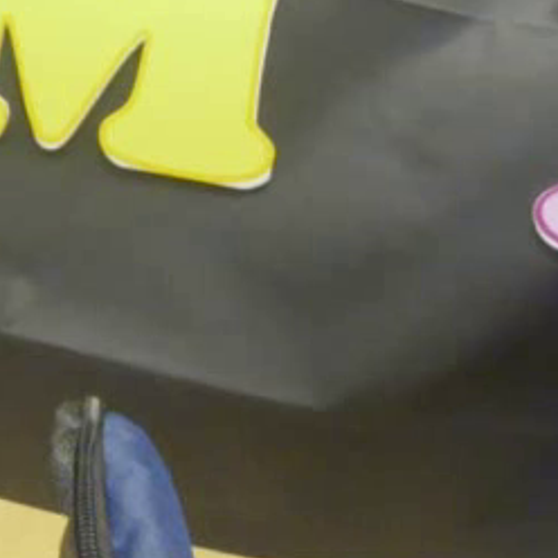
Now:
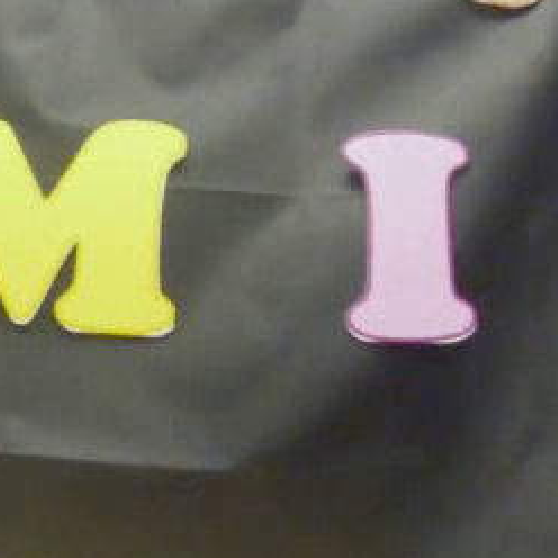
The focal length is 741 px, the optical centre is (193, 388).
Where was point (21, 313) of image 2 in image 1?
[52, 133]
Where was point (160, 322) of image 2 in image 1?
[251, 168]
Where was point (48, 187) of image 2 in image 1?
out of view
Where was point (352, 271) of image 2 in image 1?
[554, 141]
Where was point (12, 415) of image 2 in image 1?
[19, 277]
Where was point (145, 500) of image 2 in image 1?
[186, 425]
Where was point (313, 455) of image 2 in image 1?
[442, 401]
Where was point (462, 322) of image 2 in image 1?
out of view
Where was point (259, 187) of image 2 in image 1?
out of view
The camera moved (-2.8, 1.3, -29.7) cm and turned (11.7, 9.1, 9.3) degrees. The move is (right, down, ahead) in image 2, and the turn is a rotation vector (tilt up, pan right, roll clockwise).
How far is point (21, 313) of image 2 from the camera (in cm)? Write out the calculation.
In image 1: (52, 133)
Lens distortion: too large to triangulate
Estimated depth ≈ 90.5 cm
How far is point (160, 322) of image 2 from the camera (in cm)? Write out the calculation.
In image 1: (251, 168)
Lens distortion: too large to triangulate
Estimated depth ≈ 90.6 cm
